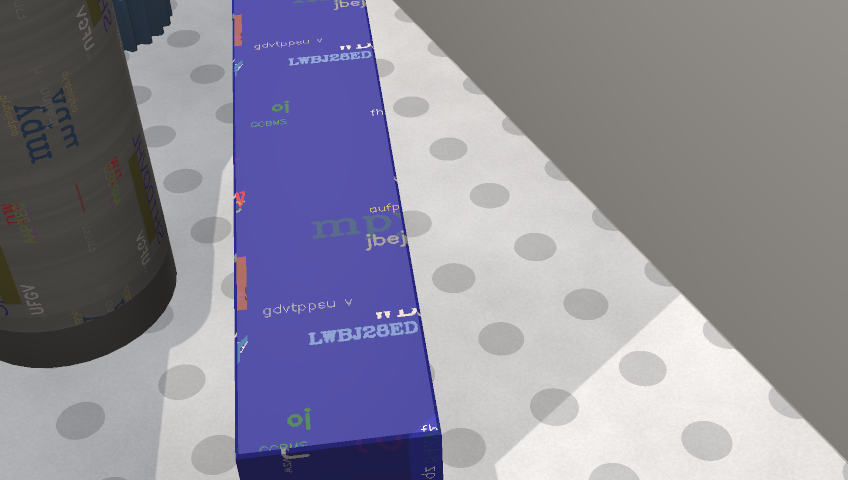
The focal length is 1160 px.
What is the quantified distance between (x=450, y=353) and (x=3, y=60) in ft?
0.473

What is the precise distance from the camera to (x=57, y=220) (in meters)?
0.303

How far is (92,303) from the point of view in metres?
0.325

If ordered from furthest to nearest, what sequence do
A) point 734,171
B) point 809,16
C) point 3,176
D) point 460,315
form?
point 734,171, point 809,16, point 460,315, point 3,176

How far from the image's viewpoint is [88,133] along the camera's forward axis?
0.296 metres

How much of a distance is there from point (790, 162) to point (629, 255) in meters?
0.357

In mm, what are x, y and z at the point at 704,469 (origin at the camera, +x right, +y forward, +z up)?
(73, 301, -60)

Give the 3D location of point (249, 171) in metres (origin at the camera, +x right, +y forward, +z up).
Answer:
(-0.051, 0.336, 0.020)

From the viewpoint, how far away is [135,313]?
0.338 m

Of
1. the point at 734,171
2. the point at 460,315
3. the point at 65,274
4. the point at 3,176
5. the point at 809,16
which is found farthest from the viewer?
the point at 734,171

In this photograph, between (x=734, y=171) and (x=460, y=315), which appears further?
(x=734, y=171)

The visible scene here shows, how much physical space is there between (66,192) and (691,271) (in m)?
0.595

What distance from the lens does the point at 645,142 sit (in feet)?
2.694

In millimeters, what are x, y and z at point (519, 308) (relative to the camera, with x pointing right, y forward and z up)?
(29, 347, -20)

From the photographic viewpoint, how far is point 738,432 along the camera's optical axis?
0.310 metres

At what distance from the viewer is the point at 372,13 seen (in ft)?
1.562

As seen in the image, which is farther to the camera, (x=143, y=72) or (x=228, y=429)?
(x=143, y=72)

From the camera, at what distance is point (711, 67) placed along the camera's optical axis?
721mm

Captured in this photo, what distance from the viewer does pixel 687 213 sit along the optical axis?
2.632 ft

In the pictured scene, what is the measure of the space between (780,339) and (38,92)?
1.905ft

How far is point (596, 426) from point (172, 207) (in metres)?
0.162

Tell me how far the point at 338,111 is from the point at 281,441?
127 millimetres
